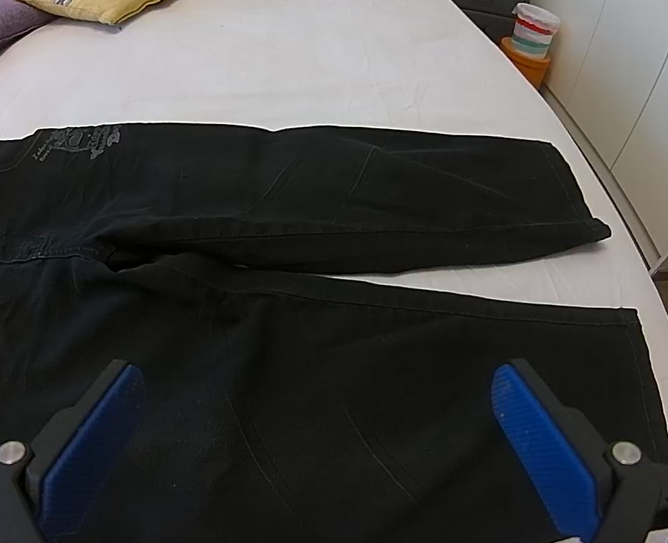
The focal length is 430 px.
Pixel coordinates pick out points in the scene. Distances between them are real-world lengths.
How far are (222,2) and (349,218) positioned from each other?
0.685 meters

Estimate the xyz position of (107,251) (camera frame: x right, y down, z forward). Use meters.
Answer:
(-0.168, -0.012, 0.286)

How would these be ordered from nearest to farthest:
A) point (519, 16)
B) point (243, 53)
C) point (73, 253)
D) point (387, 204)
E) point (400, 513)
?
point (400, 513) < point (73, 253) < point (387, 204) < point (243, 53) < point (519, 16)

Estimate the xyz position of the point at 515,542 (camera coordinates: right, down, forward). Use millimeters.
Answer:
(109, 165, 202)

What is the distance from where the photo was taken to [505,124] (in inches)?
19.84

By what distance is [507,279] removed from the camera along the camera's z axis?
33.8 cm

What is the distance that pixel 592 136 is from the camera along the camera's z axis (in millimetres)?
1259

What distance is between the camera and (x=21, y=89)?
500 millimetres

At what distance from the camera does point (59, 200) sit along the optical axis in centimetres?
33.8

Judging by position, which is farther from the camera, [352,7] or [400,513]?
[352,7]

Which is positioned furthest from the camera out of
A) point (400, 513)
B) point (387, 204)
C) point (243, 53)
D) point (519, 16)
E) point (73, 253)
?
point (519, 16)

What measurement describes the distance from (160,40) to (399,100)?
0.422 metres

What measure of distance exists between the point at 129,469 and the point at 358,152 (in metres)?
0.330

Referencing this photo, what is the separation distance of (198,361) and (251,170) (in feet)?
0.632

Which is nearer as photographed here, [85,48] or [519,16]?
[85,48]

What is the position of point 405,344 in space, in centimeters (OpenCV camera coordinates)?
(4.8, 4.9, 28.2)

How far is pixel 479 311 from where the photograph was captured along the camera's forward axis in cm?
30.4

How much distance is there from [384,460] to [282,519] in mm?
68

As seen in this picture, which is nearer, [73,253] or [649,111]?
[73,253]

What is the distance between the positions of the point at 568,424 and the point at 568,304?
285 mm

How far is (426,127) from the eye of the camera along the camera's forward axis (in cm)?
47.6

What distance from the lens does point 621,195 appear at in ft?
3.814

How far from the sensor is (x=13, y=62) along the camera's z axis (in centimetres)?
56.8
